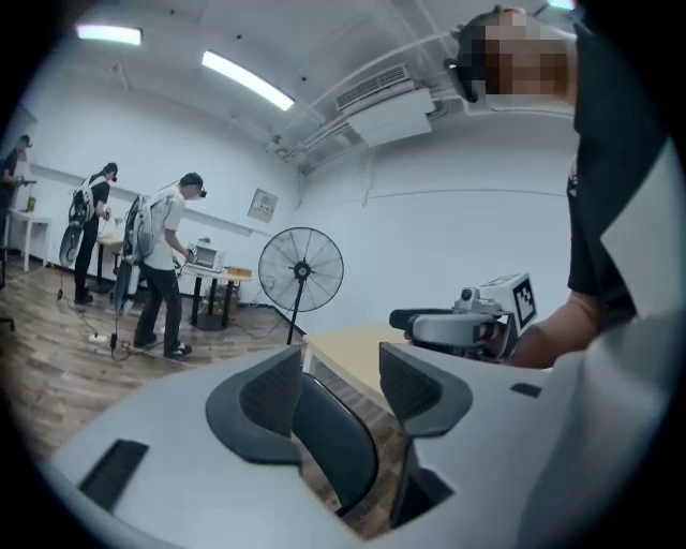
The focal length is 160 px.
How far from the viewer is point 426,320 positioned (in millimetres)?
153

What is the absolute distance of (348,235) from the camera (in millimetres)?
2229

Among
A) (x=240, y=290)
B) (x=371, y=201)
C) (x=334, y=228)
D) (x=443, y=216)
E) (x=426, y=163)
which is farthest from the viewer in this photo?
(x=240, y=290)

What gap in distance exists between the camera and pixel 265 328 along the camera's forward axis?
2.339 m

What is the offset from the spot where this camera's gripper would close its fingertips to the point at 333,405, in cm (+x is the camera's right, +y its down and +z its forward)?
(-2.9, 31.8, 25.6)

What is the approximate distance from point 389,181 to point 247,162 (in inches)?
104.16

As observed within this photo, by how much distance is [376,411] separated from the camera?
1.196 meters

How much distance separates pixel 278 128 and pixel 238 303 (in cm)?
337.7

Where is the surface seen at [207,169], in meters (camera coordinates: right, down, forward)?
(-2.310, -1.729, 2.048)

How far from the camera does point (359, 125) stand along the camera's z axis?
1.645 metres

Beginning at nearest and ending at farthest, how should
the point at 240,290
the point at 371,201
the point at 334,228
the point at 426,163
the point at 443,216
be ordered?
the point at 443,216 < the point at 426,163 < the point at 371,201 < the point at 334,228 < the point at 240,290

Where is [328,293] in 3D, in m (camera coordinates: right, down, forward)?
(-0.127, 0.229, 1.576)

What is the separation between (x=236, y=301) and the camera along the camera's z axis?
8.549 ft

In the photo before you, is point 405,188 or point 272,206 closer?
point 405,188

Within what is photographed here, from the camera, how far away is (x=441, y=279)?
1.340 m

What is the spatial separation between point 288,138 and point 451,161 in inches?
110.22

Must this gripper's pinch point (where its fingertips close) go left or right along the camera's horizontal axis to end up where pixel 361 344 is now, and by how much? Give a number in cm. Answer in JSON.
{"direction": "right", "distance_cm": 11.1}

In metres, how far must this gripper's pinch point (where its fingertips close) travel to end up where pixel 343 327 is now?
1.985

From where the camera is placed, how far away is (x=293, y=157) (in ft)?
9.601

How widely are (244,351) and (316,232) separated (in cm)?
156.9

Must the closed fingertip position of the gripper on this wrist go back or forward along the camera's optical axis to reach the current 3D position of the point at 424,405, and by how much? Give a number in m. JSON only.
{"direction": "back", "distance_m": 0.052}

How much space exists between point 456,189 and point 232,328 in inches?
127.37

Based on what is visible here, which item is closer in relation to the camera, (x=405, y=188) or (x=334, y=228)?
(x=405, y=188)

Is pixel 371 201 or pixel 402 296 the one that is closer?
pixel 402 296

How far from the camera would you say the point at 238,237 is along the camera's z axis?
279.0 centimetres

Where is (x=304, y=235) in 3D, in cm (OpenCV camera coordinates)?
(-33.9, -32.3, 147.0)

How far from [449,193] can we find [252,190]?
3202 mm
